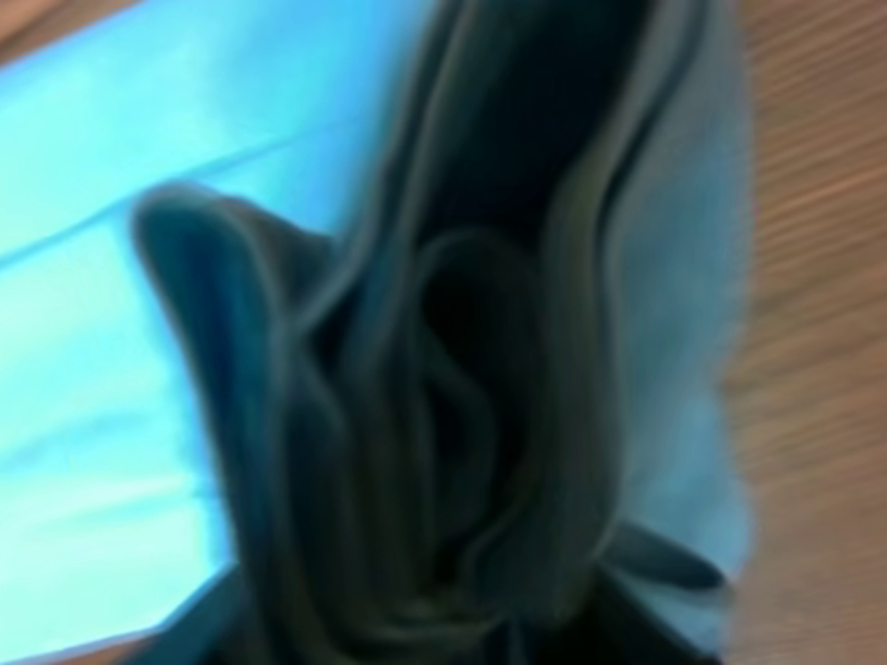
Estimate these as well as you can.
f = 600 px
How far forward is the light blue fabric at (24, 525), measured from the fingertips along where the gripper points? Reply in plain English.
Looking down the gripper's axis, the fingertips are behind the light blue fabric at (24, 525) by 7.7 cm.
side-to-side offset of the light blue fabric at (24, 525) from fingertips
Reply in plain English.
Measured left/right from the fingertips, the light blue fabric at (24, 525) sits 12.6 cm left.
